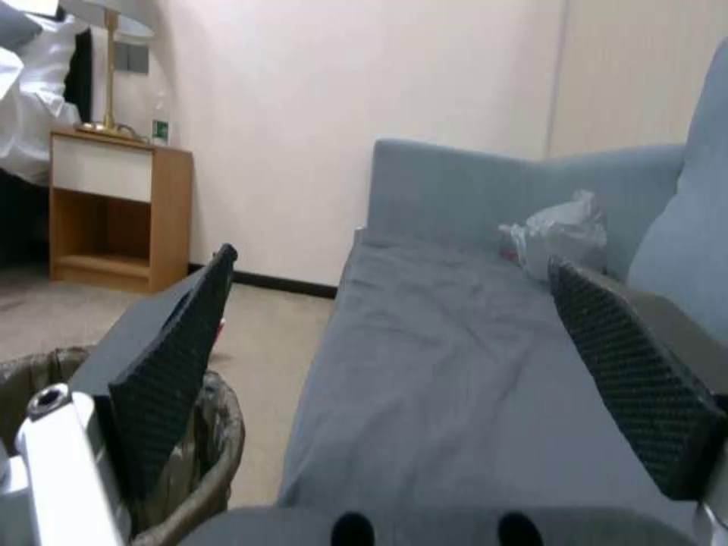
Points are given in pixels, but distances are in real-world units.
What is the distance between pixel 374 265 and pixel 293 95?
1052mm

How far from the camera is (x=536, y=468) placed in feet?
0.80

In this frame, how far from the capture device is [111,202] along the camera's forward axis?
1568 mm

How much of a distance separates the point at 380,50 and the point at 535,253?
1023 millimetres

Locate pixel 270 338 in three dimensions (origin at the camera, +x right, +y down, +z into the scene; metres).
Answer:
(-0.316, 0.161, 1.231)

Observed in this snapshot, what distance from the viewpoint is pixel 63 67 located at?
1437 mm

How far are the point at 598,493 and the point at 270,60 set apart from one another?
1616 millimetres

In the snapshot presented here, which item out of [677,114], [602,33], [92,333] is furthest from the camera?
[602,33]

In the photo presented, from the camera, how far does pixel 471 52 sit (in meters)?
1.54

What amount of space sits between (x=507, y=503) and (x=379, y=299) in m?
0.32

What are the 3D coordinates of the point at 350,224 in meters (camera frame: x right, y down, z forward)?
(-0.066, -0.166, 1.655)

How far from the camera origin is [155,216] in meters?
1.35

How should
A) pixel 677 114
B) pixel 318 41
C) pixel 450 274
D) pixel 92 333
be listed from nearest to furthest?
pixel 450 274 < pixel 677 114 < pixel 92 333 < pixel 318 41

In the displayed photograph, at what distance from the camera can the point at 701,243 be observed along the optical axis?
589 millimetres

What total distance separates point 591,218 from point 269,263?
1.29 metres

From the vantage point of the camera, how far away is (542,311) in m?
0.63

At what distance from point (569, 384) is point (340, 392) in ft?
0.79

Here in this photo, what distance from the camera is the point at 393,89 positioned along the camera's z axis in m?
1.56

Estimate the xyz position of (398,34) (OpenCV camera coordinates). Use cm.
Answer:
(13.7, -74.6, 153.0)

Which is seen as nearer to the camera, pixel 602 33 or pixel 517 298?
pixel 517 298

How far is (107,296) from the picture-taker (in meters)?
1.30

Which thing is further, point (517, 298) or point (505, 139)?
point (505, 139)
